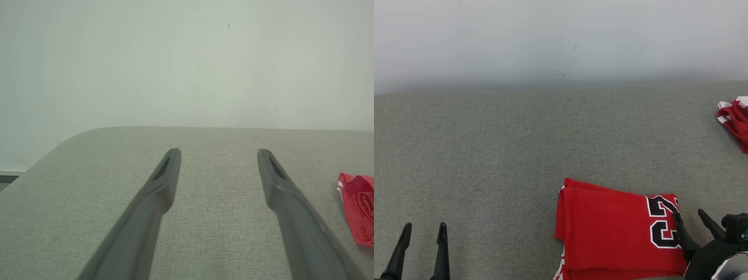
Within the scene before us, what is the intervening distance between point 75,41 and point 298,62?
682mm

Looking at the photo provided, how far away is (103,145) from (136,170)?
138mm

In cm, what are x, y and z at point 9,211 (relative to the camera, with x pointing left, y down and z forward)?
(24.7, 10.0, 28.0)

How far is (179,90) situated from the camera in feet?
2.112

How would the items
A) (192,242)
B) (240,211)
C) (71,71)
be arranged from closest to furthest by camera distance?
(192,242)
(240,211)
(71,71)

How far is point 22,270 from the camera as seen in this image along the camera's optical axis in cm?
20.2

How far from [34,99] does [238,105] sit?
27.41 inches

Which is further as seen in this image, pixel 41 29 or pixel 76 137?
pixel 41 29

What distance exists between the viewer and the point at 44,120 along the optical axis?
29.01 inches

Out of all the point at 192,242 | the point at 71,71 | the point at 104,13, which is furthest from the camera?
the point at 71,71

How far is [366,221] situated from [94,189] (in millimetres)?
376

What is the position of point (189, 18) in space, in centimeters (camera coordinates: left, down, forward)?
(-1.0, -34.7, 55.4)

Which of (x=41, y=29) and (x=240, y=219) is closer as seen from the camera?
(x=240, y=219)

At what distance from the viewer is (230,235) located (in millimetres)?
216

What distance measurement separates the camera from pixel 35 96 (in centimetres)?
69.9

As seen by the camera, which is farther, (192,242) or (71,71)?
(71,71)

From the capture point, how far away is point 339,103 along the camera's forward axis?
0.608 meters

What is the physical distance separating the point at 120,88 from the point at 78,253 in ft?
1.776

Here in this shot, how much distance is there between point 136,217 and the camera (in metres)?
0.070

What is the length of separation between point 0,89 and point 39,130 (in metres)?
0.173

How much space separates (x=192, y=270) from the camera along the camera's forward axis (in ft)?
0.624

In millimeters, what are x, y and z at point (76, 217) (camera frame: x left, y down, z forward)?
(142, 101, 258)

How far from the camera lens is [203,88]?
2.080 feet
